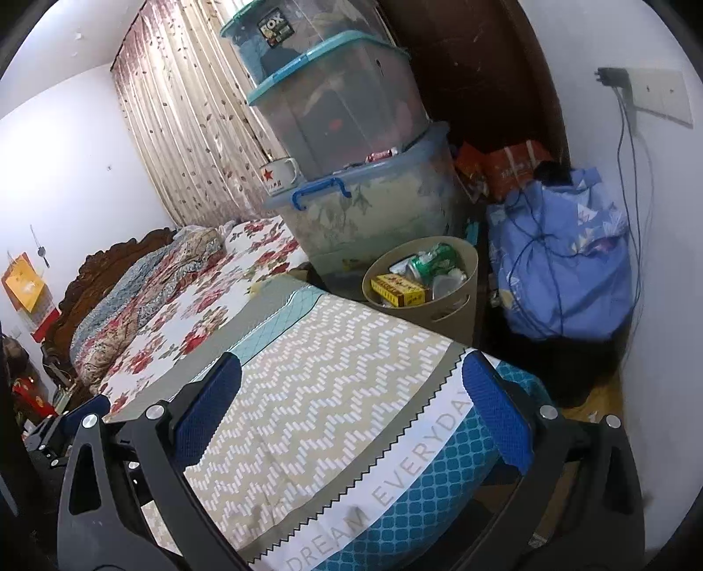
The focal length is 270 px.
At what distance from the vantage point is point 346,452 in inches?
9.19

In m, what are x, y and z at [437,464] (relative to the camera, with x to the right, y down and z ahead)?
(0.074, 0.157, 0.189)

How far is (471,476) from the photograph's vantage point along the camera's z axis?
0.545 feet

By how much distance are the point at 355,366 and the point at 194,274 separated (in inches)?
59.40

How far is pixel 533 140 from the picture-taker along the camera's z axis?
0.85m

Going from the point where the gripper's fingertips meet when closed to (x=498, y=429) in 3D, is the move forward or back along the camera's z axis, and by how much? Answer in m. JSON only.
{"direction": "back", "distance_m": 0.055}

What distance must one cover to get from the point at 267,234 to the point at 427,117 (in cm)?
105.9

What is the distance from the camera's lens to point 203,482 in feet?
0.77

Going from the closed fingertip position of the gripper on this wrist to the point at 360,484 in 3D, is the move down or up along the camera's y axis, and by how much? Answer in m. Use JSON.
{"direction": "down", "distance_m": 0.147}

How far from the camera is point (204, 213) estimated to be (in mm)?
1918

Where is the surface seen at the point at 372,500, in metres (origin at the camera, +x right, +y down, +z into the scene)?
(0.018, 0.189, 0.179)

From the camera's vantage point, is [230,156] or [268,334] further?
[230,156]

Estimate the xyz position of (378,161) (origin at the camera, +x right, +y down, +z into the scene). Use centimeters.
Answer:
(5.4, -24.7, 51.2)

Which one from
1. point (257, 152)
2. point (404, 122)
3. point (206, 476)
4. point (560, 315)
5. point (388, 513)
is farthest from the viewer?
point (257, 152)

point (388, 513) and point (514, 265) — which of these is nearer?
point (388, 513)

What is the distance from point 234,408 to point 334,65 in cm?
68.4

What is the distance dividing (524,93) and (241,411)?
4.808 feet

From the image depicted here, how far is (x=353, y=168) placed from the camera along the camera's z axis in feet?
1.80

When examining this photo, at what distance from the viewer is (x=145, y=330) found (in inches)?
45.40

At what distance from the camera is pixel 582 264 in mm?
484

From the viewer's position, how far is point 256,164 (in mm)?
1447

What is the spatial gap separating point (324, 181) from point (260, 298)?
0.32 meters

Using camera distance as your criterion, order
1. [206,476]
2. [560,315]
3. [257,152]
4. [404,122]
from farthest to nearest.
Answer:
[257,152], [404,122], [560,315], [206,476]

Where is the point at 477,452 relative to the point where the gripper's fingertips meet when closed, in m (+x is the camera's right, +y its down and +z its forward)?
(0.107, 0.109, 0.052)

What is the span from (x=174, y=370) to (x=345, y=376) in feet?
1.52

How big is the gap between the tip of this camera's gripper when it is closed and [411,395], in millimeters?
170

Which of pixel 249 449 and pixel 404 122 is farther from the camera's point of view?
pixel 404 122
